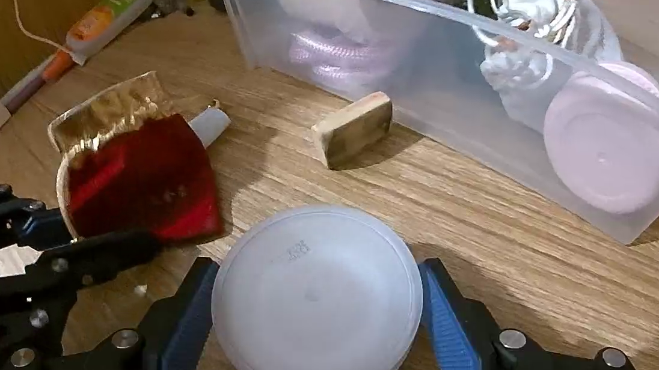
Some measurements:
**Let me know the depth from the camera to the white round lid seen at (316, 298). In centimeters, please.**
The depth is 10.2 cm.

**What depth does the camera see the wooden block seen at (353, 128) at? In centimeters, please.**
It's 16.8 cm away.

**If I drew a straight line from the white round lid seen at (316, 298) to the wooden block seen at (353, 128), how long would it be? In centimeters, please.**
It comes to 8.9 cm.

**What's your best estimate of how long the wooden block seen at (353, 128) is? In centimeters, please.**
My estimate is 4.2 cm.

